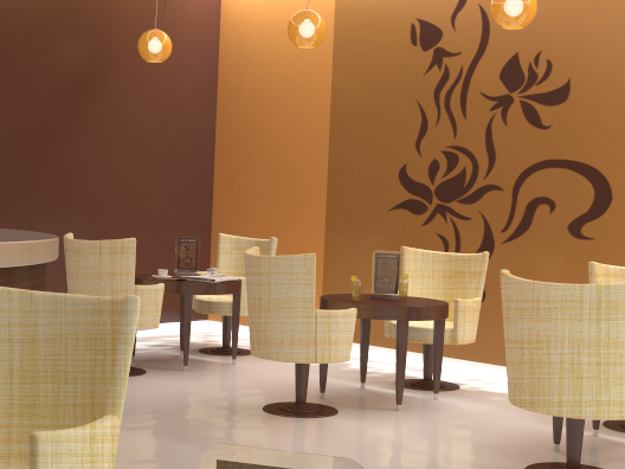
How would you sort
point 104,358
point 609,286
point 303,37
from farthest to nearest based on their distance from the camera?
point 303,37 → point 609,286 → point 104,358

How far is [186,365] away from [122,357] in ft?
16.6

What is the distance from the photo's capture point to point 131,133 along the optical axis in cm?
974

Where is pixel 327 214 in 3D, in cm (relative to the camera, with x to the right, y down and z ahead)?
(13, -18, 955)

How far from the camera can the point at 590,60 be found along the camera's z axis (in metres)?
7.84

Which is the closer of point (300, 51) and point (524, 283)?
point (524, 283)

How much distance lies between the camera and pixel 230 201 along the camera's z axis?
34.1ft

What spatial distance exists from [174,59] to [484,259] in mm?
3968

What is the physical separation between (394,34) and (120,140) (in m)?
2.69

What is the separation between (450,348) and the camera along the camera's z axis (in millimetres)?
8649

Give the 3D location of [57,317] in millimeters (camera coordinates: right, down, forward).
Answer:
(-803, 263, 3295)

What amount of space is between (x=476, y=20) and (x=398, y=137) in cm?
120

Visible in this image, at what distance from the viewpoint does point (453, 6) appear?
28.4 ft

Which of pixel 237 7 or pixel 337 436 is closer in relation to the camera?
pixel 337 436

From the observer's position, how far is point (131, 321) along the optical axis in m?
2.99

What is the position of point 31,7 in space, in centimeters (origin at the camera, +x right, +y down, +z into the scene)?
(-236, -190, 876)

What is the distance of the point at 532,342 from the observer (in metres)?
5.06

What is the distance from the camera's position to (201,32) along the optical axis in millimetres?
10347

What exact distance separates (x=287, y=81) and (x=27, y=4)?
2.49 m

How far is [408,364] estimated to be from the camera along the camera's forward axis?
29.1 ft

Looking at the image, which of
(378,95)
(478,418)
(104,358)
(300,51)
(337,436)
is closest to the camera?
(104,358)

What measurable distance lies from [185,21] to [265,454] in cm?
935

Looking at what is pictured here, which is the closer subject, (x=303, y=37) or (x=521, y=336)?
(x=521, y=336)
